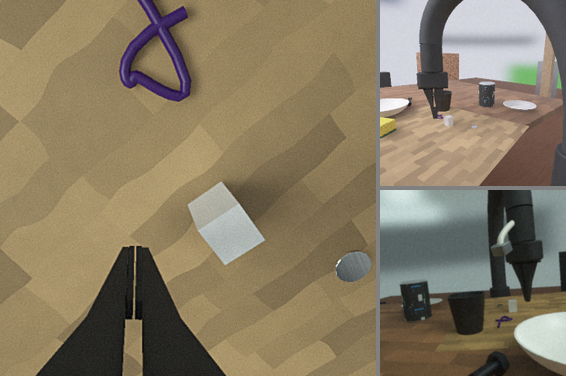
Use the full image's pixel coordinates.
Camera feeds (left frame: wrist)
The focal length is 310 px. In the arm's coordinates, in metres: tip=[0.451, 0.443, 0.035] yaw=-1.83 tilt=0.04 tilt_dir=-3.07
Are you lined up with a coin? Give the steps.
Coin: pixel (352, 265)
Where the gripper would land: (135, 224)
Gap right in the picture ≈ 0.123 m
Gap up in the picture ≈ -0.022 m
Picture right, in the arm's axes = (cos(yaw), sin(yaw)) = (cos(-1.83), sin(-1.83)) = (-0.256, -0.967)
Picture up, in the arm's axes = (-sin(yaw), cos(yaw)) = (0.967, -0.256)
Move = gap right × picture right + gap up × picture up = 0.123 × (-0.256, -0.967) + (-0.022) × (0.967, -0.256) = (-0.053, -0.113) m
New position = tip + move = (0.451, 0.443) + (-0.053, -0.113) = (0.398, 0.330) m
Length of the move = √((-0.053)² + (-0.113)²) = 0.125 m
Lined up (within 0.02 m)? 0.125 ≥ 0.02, so no
